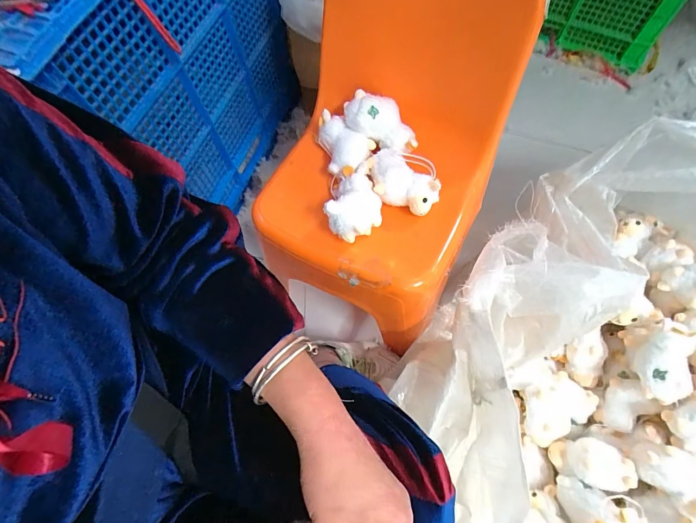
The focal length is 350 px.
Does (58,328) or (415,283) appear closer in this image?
(58,328)

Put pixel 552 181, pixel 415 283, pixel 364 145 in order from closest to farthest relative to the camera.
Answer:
1. pixel 415 283
2. pixel 364 145
3. pixel 552 181

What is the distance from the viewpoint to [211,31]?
645mm

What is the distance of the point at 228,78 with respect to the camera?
2.425 ft

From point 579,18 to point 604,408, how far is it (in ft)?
3.585

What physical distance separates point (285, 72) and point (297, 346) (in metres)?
0.796

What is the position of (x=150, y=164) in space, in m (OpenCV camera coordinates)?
(-0.155, -0.076, 0.274)

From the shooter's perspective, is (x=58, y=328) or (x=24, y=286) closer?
(x=24, y=286)

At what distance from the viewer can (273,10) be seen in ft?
2.436

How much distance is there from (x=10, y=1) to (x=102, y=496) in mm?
570

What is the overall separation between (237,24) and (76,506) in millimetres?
778

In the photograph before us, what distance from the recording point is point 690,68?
1.073 meters

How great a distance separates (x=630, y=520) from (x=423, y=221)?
536 mm

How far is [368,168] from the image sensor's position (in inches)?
21.53

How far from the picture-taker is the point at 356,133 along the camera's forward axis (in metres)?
0.560

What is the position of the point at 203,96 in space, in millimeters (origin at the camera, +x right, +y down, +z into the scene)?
(-286, -325, 696)

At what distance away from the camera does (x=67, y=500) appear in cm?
22.6

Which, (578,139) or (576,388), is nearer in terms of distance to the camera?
(576,388)

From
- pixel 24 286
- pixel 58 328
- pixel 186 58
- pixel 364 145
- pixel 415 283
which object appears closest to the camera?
pixel 24 286

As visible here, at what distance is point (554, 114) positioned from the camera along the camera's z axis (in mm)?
1125

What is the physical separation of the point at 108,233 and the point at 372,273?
32.9 centimetres

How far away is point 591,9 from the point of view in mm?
1018

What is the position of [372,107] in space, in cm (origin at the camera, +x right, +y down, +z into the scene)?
(3.7, -23.3, 53.4)
